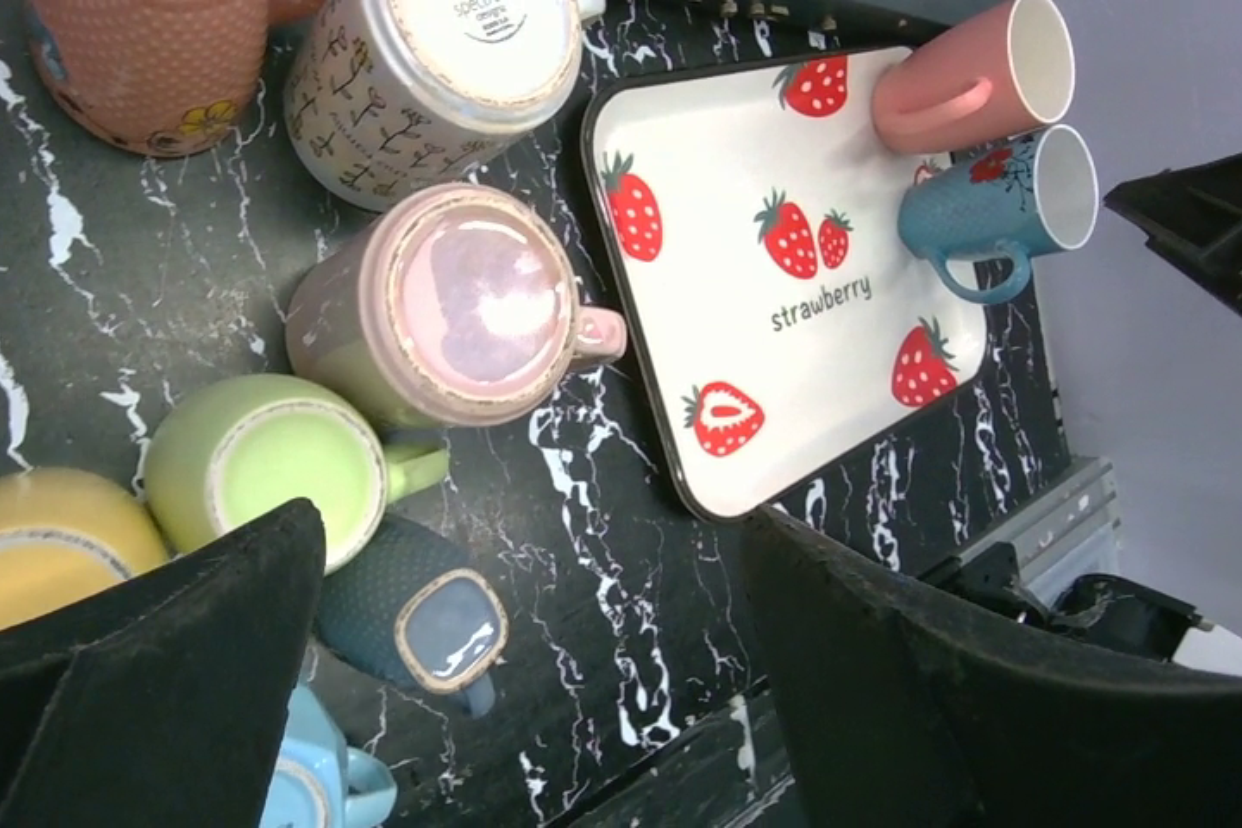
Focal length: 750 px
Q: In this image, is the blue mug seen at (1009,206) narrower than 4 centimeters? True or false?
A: False.
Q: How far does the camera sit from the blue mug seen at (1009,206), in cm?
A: Its depth is about 47.8 centimeters.
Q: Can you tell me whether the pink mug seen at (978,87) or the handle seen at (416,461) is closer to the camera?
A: I'd say the handle.
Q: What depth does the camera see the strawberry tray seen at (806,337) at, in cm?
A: Maybe 50.4 centimeters.
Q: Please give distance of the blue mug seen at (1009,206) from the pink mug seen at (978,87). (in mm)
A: About 78 millimeters apart.
